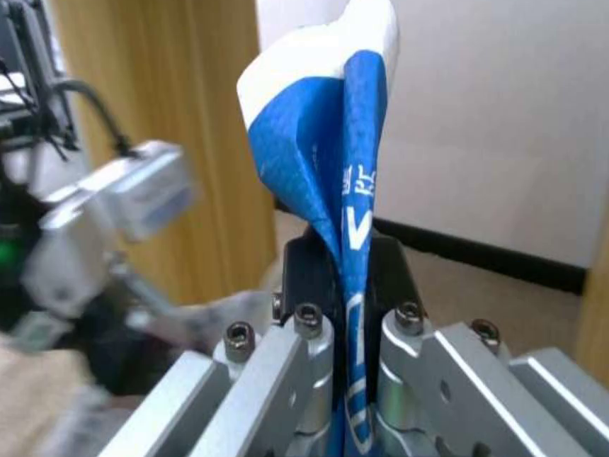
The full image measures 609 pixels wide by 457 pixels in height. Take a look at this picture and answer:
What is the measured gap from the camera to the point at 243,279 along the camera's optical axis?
0.80 metres

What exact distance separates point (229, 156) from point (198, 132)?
3.30 inches

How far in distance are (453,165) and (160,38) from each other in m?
0.65

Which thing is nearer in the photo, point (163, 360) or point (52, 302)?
point (52, 302)

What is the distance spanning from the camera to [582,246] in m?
0.70

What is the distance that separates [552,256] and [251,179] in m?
0.68

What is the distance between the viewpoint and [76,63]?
0.53 m

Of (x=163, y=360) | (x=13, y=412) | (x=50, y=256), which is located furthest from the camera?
(x=13, y=412)

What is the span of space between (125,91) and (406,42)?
23.43 inches

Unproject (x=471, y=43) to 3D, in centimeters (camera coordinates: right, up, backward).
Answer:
(35.1, 29.2, -71.7)

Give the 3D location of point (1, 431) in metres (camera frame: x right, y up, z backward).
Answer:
(-0.546, -0.275, -0.612)

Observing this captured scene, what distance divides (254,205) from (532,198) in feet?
1.99

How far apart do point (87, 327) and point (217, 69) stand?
1.961ft

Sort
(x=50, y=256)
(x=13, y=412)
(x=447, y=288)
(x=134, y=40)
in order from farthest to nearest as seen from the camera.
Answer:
(x=447, y=288)
(x=13, y=412)
(x=134, y=40)
(x=50, y=256)

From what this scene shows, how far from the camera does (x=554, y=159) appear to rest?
68.6 cm

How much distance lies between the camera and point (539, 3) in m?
0.63

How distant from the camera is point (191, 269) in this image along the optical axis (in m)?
0.68

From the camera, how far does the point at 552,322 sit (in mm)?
689

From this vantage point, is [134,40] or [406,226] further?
[406,226]

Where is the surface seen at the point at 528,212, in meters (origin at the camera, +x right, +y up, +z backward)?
(0.490, 0.026, -0.742)

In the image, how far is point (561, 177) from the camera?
2.253 feet

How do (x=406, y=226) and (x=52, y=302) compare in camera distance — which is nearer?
(x=52, y=302)

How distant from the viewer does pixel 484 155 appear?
76.2 cm
